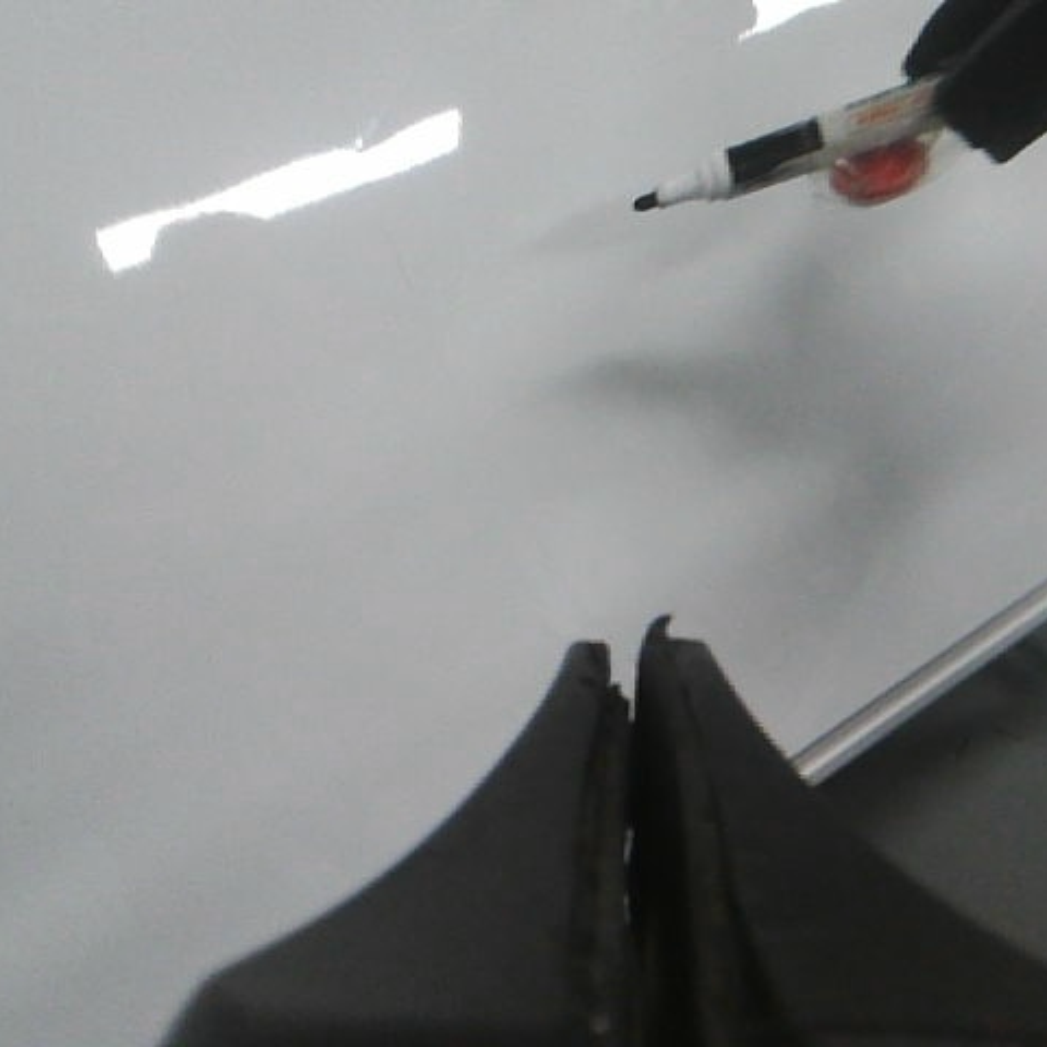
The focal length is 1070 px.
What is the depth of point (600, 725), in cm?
10.6
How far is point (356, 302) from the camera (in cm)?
35.3
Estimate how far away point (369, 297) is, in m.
0.355
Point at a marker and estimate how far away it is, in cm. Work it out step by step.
Location: (895, 114)
Endpoints: (636, 206), (932, 102)
Apparent span = √((932 - 636)² + (206 - 102)²) = 314 px
Actual span ≈ 9.1 cm
Depth = focal length × actual span / apparent span = 1070 × 9.1 / 314 = 31.0 cm
